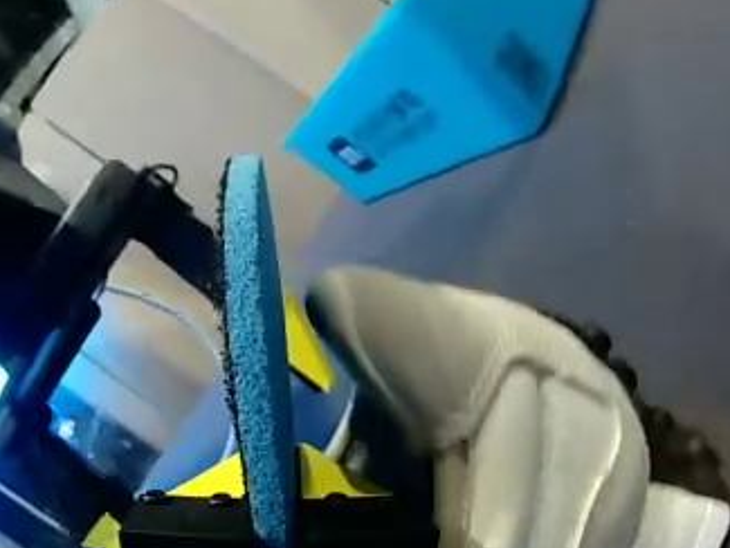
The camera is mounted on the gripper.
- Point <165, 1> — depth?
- Close to 151.2 cm.
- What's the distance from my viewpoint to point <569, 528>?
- 7.8 cm, roughly.
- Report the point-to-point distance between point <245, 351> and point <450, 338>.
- I get 3.7 cm.
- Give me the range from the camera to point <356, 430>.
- Somewhere near 11.9 cm.
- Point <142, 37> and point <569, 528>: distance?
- Roughly 197.3 cm.
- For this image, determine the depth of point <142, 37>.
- Depth: 153.8 cm.
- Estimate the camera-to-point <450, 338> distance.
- It's 8.6 cm away.
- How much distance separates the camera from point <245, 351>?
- Roughly 7.5 cm.
